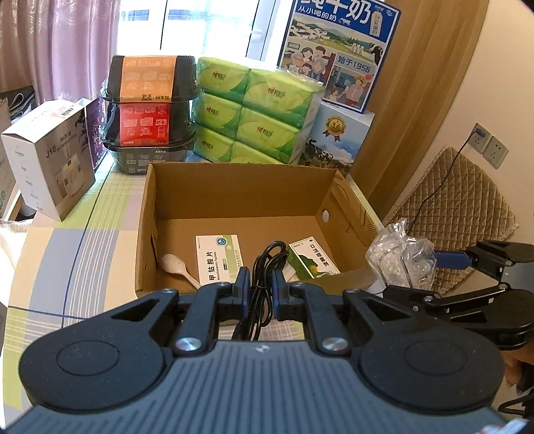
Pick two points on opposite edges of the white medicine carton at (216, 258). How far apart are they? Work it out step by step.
Actual span: about 7.0 cm
Opposite edges: (197, 260), (241, 256)
Span in the image = sqrt((241 - 197)^2 + (260 - 256)^2) = 44 px
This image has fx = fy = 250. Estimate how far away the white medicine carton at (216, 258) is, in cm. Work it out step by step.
Distance = focal length * actual span / span in the image = 250 * 7.0 / 44 = 39.8 cm
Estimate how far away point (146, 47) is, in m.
1.112
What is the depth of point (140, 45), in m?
1.083
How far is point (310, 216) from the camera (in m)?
0.537
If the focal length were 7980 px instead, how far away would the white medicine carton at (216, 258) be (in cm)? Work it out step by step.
Distance = focal length * actual span / span in the image = 7980 * 7.0 / 44 = 1269.5 cm
